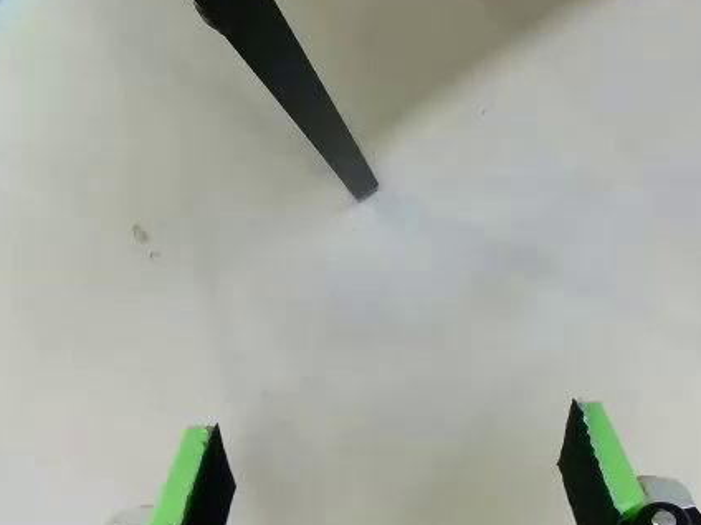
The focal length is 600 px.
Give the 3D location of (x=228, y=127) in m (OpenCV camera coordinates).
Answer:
(-0.056, -0.062, 0.264)

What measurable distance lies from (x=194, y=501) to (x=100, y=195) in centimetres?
20.3

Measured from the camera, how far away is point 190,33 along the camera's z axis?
27.3 cm

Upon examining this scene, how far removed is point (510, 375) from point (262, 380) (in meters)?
0.105

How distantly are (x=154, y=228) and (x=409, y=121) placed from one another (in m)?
0.125

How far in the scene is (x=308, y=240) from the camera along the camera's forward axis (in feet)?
0.832

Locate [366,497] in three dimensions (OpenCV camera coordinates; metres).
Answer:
(0.006, 0.099, 0.239)

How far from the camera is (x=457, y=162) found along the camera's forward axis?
24.8 centimetres

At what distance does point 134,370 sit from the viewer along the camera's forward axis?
0.260 m

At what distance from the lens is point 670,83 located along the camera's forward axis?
0.782 ft

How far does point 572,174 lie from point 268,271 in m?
0.137

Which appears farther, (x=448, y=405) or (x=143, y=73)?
(x=143, y=73)

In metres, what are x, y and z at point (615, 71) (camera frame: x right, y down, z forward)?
(0.119, -0.087, 0.242)

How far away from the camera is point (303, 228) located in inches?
10.02

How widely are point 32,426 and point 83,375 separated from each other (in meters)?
0.044

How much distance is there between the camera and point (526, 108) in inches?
9.69

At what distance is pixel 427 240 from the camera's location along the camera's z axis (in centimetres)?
24.6

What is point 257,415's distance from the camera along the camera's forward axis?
24.9cm

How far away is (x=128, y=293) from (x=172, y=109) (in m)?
0.089

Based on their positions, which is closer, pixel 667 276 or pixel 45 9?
pixel 667 276

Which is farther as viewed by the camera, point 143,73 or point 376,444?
point 143,73
